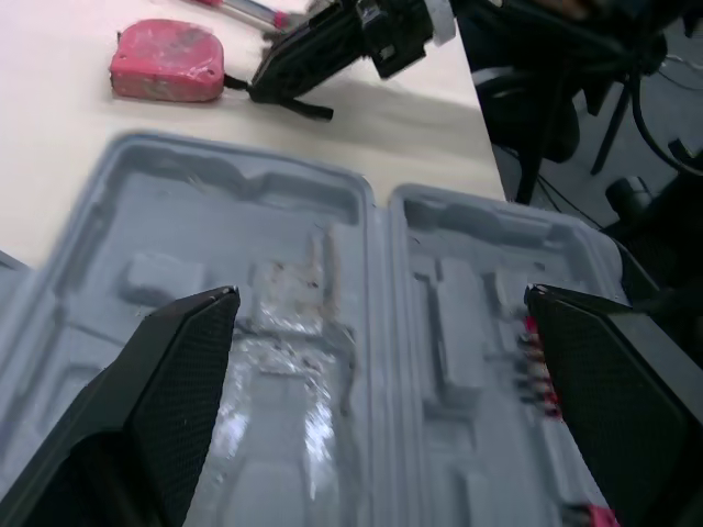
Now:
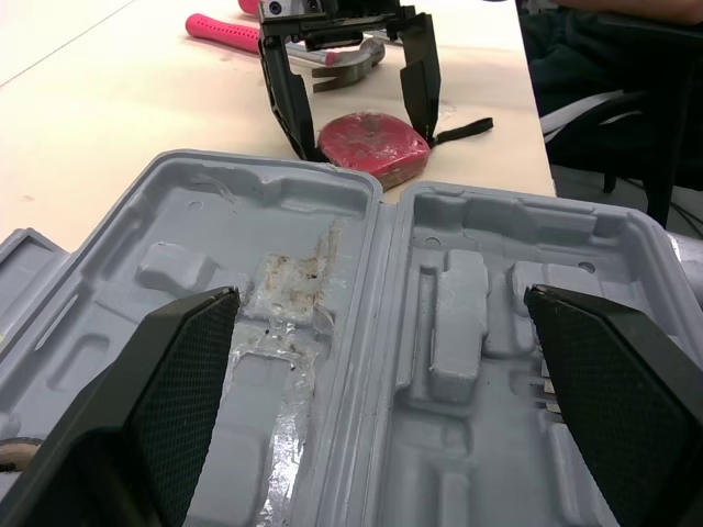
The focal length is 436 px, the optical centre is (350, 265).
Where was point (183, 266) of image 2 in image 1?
[180, 280]
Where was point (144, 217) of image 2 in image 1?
[106, 213]
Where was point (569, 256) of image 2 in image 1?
[526, 257]
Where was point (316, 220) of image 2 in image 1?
[301, 218]
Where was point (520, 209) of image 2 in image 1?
[493, 216]
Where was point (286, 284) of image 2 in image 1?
[289, 295]
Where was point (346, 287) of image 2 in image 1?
[358, 300]
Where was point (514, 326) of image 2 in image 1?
[499, 330]
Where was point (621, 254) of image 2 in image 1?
[564, 256]
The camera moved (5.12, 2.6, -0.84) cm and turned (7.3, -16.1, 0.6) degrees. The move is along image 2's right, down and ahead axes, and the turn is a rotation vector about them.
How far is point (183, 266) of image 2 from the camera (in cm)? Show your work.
Same point in image 1: (180, 280)
Lens distortion: small
With the camera's turn undone = (180, 280) rotated by (-7.3, 16.1, -0.6) degrees = (310, 335)
Shift in x = 310 - 183 = 127 px
Pixels from centre = 310 - 350 = -40 px
Depth = (focal length × move right - pixels from centre × move ahead) / shift = (436 × 5.12 - (-40) × (-0.84)) / 127 = (2232.32 - 33.6) / 127 = 2198.72 / 127 = 17.3 cm
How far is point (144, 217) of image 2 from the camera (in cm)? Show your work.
Same point in image 1: (106, 213)
Lens distortion: small
With the camera's turn undone = (106, 213) rotated by (-7.3, 16.1, -0.6) degrees = (249, 273)
Shift in x = 249 - 144 = 105 px
Pixels from centre = 249 - 350 = -101 px
Depth = (focal length × move right - pixels from centre × move ahead) / shift = (436 × 5.12 - (-101) × (-0.84)) / 105 = (2232.32 - 84.84) / 105 = 2147.48 / 105 = 20.5 cm
